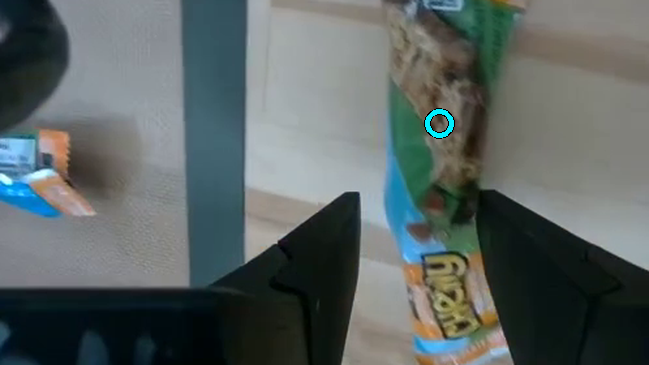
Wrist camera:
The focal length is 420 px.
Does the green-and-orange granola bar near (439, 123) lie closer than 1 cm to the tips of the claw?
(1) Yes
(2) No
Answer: 2
